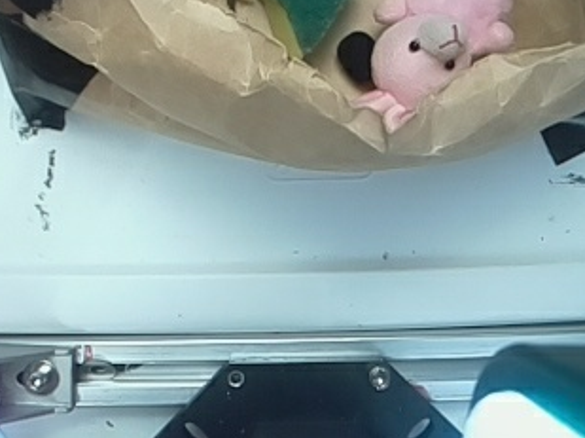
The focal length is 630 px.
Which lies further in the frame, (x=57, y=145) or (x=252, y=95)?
(x=57, y=145)

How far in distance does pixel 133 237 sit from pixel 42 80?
0.314 feet

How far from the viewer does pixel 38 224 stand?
0.272 meters

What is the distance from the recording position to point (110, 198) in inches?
10.79

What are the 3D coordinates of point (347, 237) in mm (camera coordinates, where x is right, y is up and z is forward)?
(24, -8, 282)

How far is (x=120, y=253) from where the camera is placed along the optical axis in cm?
27.4

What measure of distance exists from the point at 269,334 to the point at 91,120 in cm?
12.5

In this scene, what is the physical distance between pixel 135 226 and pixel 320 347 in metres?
0.098

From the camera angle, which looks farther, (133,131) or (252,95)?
(133,131)

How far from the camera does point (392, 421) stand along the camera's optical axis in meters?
0.256

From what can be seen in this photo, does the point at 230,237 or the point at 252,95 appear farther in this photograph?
the point at 230,237

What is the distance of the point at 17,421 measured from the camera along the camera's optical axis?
275mm

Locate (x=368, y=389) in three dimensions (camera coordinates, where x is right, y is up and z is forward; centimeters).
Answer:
(3.1, -6.9, 26.3)

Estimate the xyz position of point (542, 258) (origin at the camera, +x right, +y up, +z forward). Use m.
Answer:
(0.111, -0.018, 0.289)

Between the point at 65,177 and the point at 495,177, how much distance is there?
0.632ft

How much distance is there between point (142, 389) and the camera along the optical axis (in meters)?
0.276

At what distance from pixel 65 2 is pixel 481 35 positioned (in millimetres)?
155

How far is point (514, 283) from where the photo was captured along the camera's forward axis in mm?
287

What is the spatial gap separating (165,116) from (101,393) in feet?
0.495

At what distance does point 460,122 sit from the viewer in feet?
0.575

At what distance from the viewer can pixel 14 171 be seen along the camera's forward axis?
271 millimetres
